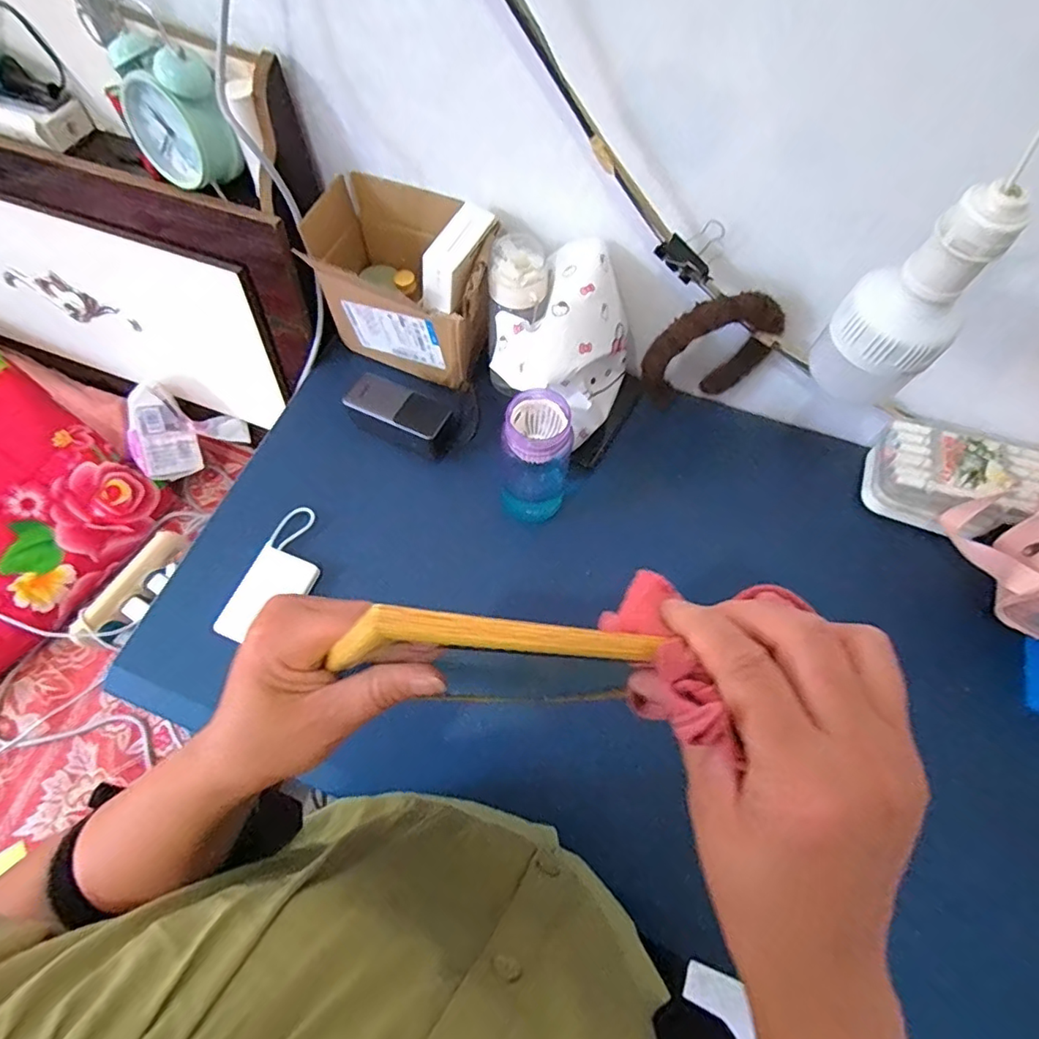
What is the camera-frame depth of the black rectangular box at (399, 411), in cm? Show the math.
Edge pixels: (346, 393), (454, 439)
True span across the line of sight ≈ 14.4 cm
Span in pixels = sqrt((454 - 346)^2 + (439 - 393)^2) = 117 px
Focal length ≈ 550 px
Depth = focal length * true span / span in pixels = 550 * 14.4 / 117 = 67.7 cm
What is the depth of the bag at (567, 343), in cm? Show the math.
Edge pixels: (574, 240), (574, 449)
True span across the line of sight ≈ 23.1 cm
Span in pixels = 449 - 240 = 209 px
Depth = focal length * true span / span in pixels = 550 * 23.1 / 209 = 60.8 cm
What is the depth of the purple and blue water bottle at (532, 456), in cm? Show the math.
Edge pixels: (536, 389), (536, 523)
True span across the line of sight ≈ 14.4 cm
Span in pixels = 523 - 389 = 134 px
Depth = focal length * true span / span in pixels = 550 * 14.4 / 134 = 59.1 cm
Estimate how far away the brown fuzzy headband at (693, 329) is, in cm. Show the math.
Edge pixels: (652, 397), (771, 297)
True span across the line of sight ≈ 17.5 cm
Span in pixels = sqrt((771 - 652)^2 + (397 - 297)^2) = 155 px
Depth = focal length * true span / span in pixels = 550 * 17.5 / 155 = 62.1 cm
